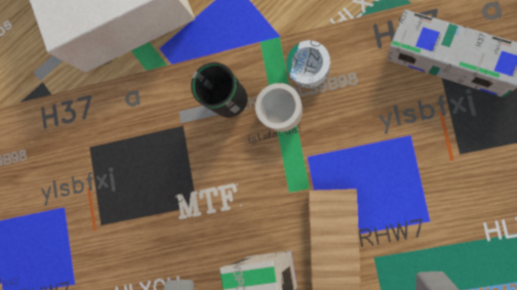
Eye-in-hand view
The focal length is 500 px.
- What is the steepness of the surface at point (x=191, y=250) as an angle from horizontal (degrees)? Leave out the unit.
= 0
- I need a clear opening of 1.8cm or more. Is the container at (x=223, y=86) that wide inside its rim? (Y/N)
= Y
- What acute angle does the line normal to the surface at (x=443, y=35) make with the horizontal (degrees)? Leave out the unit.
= 90
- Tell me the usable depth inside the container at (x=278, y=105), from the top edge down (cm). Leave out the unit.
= 1.6
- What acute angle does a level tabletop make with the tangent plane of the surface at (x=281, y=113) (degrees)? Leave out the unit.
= 0
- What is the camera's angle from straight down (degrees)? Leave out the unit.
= 13
